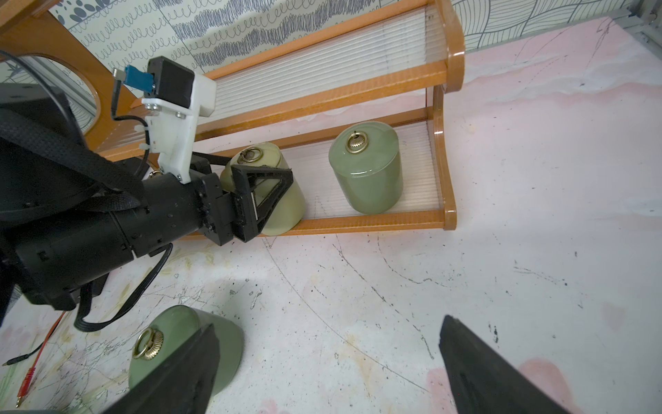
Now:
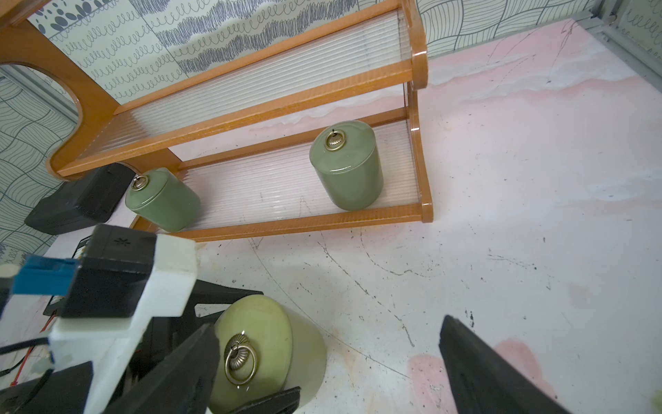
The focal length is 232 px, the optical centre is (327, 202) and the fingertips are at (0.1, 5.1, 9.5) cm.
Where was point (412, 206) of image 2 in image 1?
[433, 213]
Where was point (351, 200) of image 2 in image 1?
[370, 204]
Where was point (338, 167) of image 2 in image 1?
[358, 170]
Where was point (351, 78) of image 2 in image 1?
[379, 79]
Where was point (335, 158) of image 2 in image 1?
[356, 160]
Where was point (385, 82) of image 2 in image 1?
[417, 84]
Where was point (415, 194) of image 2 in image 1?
[436, 199]
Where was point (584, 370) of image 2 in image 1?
[620, 396]
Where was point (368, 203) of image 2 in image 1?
[386, 207]
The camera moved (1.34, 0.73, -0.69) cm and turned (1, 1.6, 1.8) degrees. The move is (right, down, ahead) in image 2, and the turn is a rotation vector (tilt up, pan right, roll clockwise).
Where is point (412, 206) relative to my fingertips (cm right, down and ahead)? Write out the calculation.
Same point in image 1: (433, 213)
Lens distortion: small
Corrected for the turn = (433, 213) rotated by (-1, -1.6, -1.8) degrees = (426, 214)
Parallax in x = 426 - 412 = 14 px
Pixels from centre = 426 - 327 = 99 px
Depth = (focal length * move right - pixels from centre * move ahead) / parallax = (232 * 1.34 - 99 * (-0.69)) / 14 = (310.88 - (-68.31)) / 14 = 379.19 / 14 = 27.1 cm
Right of the camera = (x - centre x) * depth / focal length = (412 - 327) * 27.1 / 232 = 9.9 cm
Down from the camera = (y - centre y) * depth / focal length = (206 - 202) * 27.1 / 232 = 0.5 cm
From the fingertips = (right, down, depth) - fingertips = (9.9, 0.5, 27.1) - (0.1, 5.1, 9.5) = (9.8, -4.6, 17.6) cm
Between the fingers? no
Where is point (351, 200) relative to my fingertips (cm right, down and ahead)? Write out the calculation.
Same point in image 1: (370, 204)
Lens distortion: small
Corrected for the turn = (370, 204) rotated by (-1, -1.6, -1.8) degrees = (363, 207)
Parallax in x = 363 - 351 = 12 px
Pixels from centre = 363 - 327 = 36 px
Depth = (focal length * move right - pixels from centre * move ahead) / parallax = (232 * 1.34 - 36 * (-0.69)) / 12 = (310.88 - (-24.84)) / 12 = 335.72 / 12 = 28.0 cm
Right of the camera = (x - centre x) * depth / focal length = (351 - 327) * 28.0 / 232 = 2.9 cm
Down from the camera = (y - centre y) * depth / focal length = (200 - 202) * 28.0 / 232 = -0.2 cm
From the fingertips = (right, down, depth) - fingertips = (2.9, -0.2, 28.0) - (0.1, 5.1, 9.5) = (2.8, -5.3, 18.5) cm
Between the fingers? no
